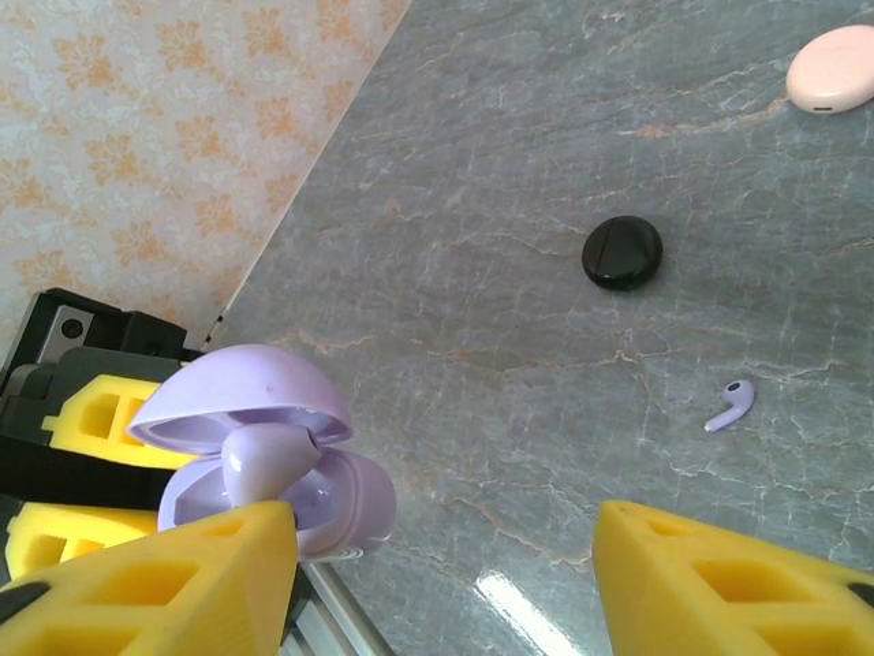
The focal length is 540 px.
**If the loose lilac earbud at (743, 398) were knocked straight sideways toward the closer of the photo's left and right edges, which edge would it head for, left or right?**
right

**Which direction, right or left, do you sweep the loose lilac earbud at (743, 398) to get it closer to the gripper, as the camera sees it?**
left

